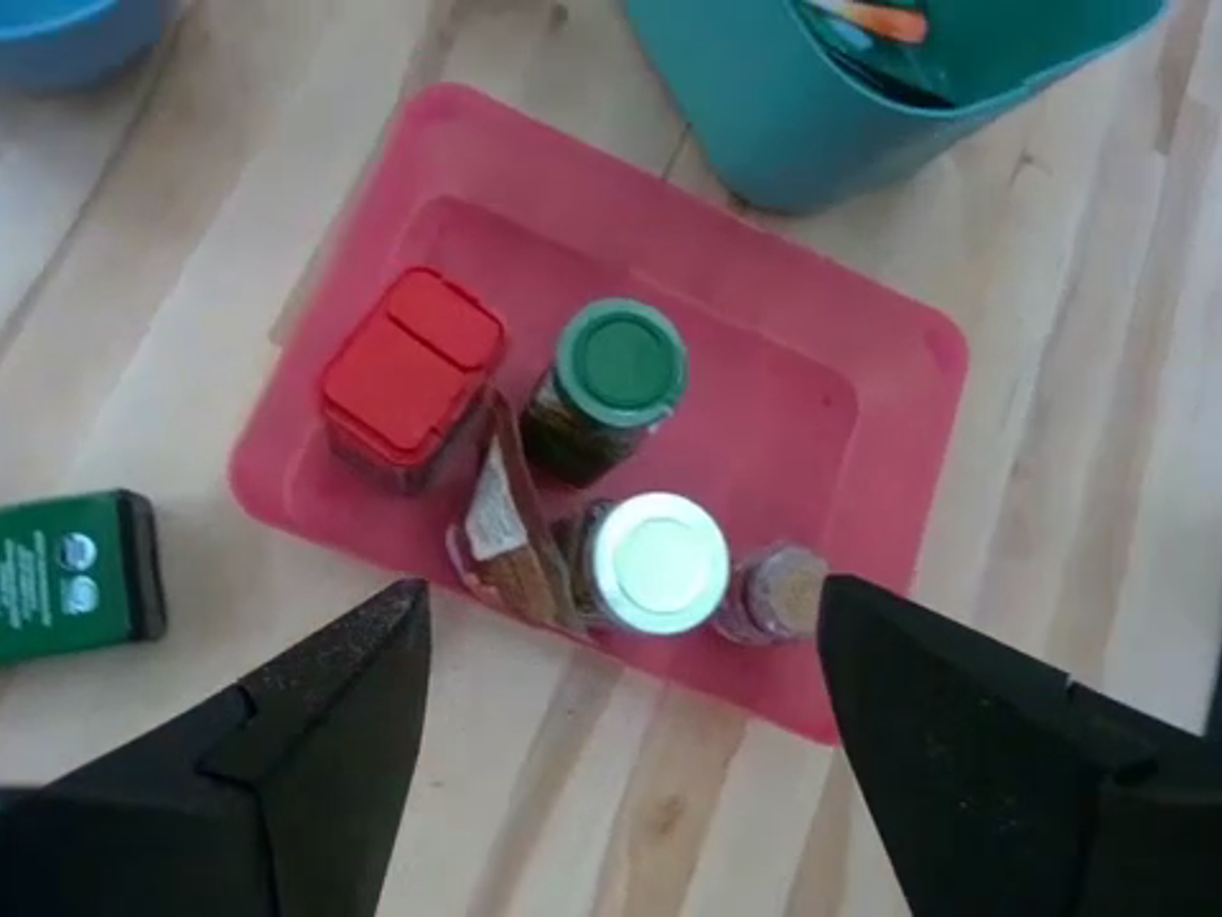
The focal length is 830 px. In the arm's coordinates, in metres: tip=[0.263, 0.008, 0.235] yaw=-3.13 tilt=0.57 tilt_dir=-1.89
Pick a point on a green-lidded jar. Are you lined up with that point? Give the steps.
Green-lidded jar: at (619, 362)
Spot straight below the gripper: (461, 618)
Error right in the image ≈ 0.040 m
Error up in the image ≈ 0.081 m
Image right, in the arm's axes = (cos(yaw), sin(yaw)) = (cos(-3.13), sin(-3.13)) = (-1.000, -0.012)
Image up, in the arm's axes = (-sin(yaw), cos(yaw)) = (0.012, -1.000)
Move = error right × image right + error up × image up = 0.040 × (-1.000, -0.012) + 0.081 × (0.012, -1.000) = (-0.039, -0.081) m
Target = tip + move = (0.263, 0.008) + (-0.039, -0.081) = (0.224, -0.073) m
Length of the move = √((-0.039)² + (-0.081)²) = 0.090 m
Lined up (within 0.02 m)? 0.090 ≥ 0.02, so no
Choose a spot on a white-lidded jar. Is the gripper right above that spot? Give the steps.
White-lidded jar: at (660, 561)
Spot straight below the gripper: (461, 618)
Error right in the image ≈ 0.052 m
Error up in the image ≈ 0.016 m
Image right, in the arm's axes = (cos(yaw), sin(yaw)) = (cos(-3.13), sin(-3.13)) = (-1.000, -0.012)
Image up, in the arm's axes = (-sin(yaw), cos(yaw)) = (0.012, -1.000)
Move = error right × image right + error up × image up = 0.052 × (-1.000, -0.012) + 0.016 × (0.012, -1.000) = (-0.052, -0.017) m
Target = tip + move = (0.263, 0.008) + (-0.052, -0.017) = (0.211, -0.009) m
Length of the move = √((-0.052)² + (-0.017)²) = 0.055 m
Lined up (within 0.02 m)? 0.055 ≥ 0.02, so no
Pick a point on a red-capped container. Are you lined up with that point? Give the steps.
Red-capped container: at (411, 375)
Spot straight below the gripper: (461, 618)
Error right in the image ≈ -0.026 m
Error up in the image ≈ 0.080 m
Image right, in the arm's axes = (cos(yaw), sin(yaw)) = (cos(-3.13), sin(-3.13)) = (-1.000, -0.012)
Image up, in the arm's axes = (-sin(yaw), cos(yaw)) = (0.012, -1.000)
Move = error right × image right + error up × image up = -0.026 × (-1.000, -0.012) + 0.080 × (0.012, -1.000) = (0.027, -0.080) m
Target = tip + move = (0.263, 0.008) + (0.027, -0.080) = (0.290, -0.072) m
Length of the move = √(0.027² + (-0.080)²) = 0.084 m
Lined up (within 0.02 m)? 0.084 ≥ 0.02, so no
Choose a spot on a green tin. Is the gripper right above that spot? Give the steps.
Green tin: at (16, 587)
Spot straight below the gripper: (461, 618)
Error right in the image ≈ -0.162 m
Error up in the image ≈ 0.009 m
Image right, in the arm's axes = (cos(yaw), sin(yaw)) = (cos(-3.13), sin(-3.13)) = (-1.000, -0.012)
Image up, in the arm's axes = (-sin(yaw), cos(yaw)) = (0.012, -1.000)
Move = error right × image right + error up × image up = -0.162 × (-1.000, -0.012) + 0.009 × (0.012, -1.000) = (0.162, -0.007) m
Target = tip + move = (0.263, 0.008) + (0.162, -0.007) = (0.425, 0.001) m
Length of the move = √(0.162² + (-0.007)²) = 0.162 m
Lined up (within 0.02 m)? 0.162 ≥ 0.02, so no
